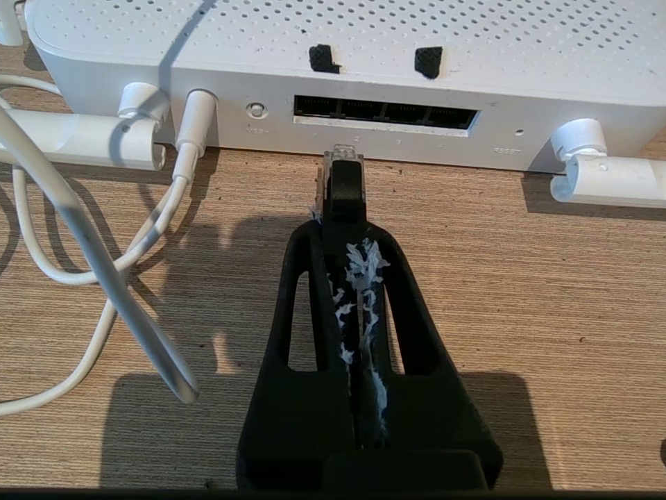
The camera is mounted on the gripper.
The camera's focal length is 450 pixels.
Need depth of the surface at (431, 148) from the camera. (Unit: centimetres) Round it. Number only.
15

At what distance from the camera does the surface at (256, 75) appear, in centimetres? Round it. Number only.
12

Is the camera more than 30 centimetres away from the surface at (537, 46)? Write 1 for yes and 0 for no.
0

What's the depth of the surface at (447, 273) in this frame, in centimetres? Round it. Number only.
14

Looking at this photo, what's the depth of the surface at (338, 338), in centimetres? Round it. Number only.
9

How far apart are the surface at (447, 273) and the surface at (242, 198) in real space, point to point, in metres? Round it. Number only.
0.07

